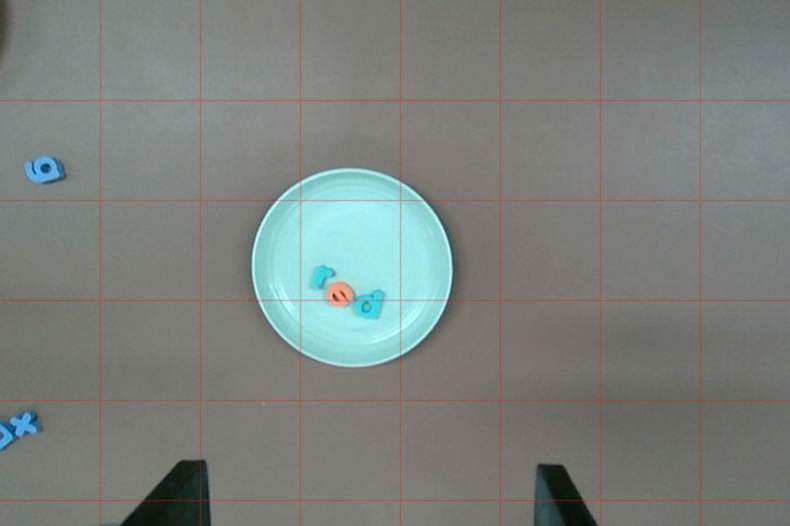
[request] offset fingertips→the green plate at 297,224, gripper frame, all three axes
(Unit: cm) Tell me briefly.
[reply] To get to the green plate at 297,224: 10.2cm left, 6.4cm up and 40.6cm forward.
